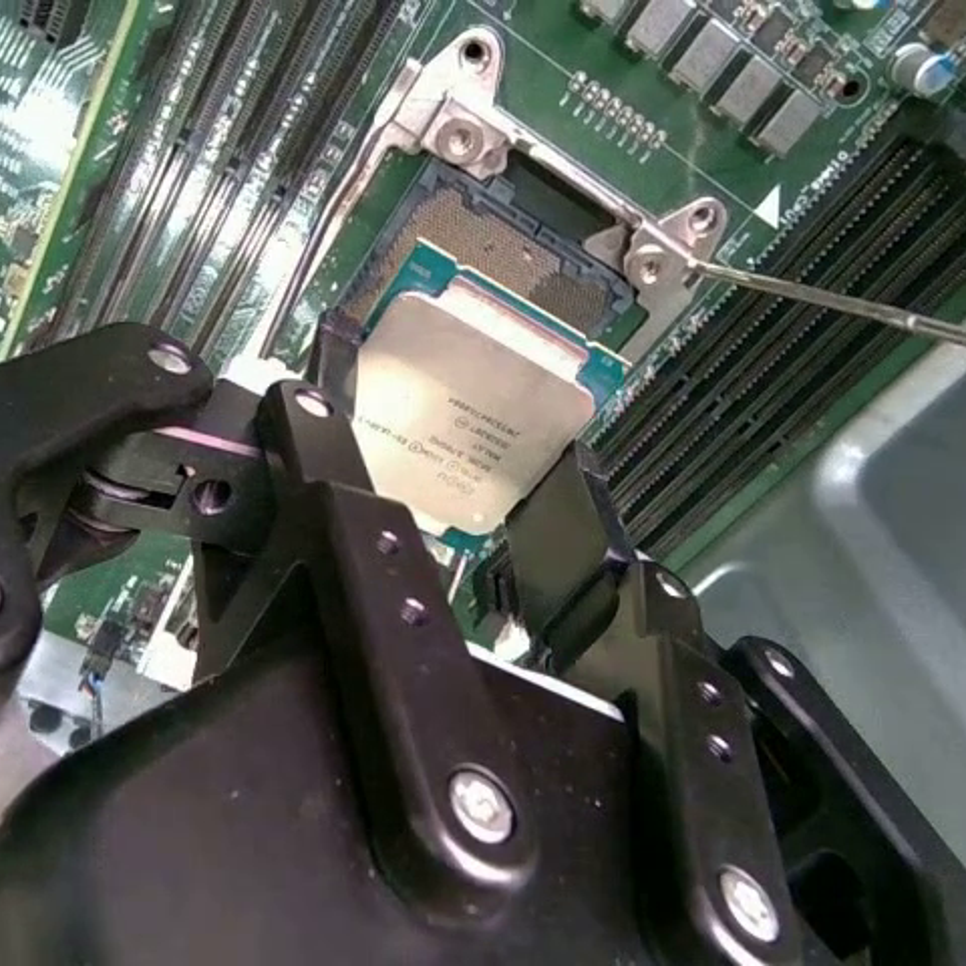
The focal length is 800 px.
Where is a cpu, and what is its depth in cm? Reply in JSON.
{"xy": [473, 413], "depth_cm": 14.6}
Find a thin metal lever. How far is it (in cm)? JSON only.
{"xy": [866, 308], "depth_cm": 12.0}
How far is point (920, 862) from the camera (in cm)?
8.7
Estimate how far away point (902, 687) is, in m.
0.149
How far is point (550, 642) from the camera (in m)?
0.132
